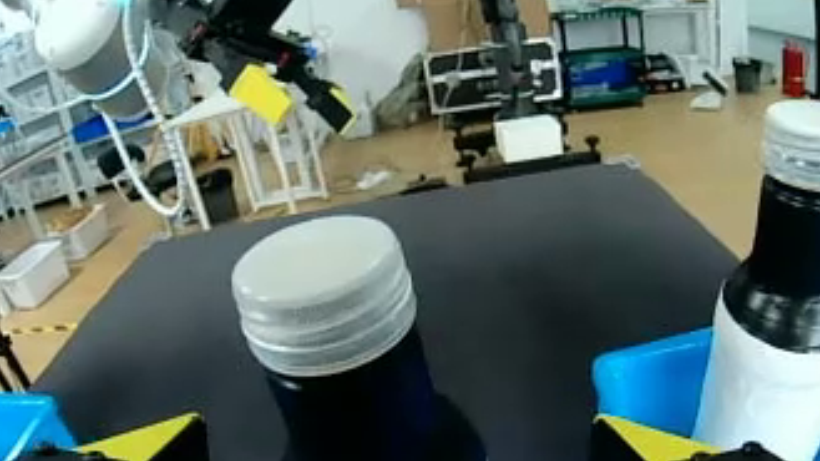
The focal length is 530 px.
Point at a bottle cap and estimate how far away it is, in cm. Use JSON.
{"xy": [327, 305], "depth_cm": 10.3}
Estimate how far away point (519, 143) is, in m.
2.459
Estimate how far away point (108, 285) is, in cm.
237.4
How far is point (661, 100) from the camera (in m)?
3.629
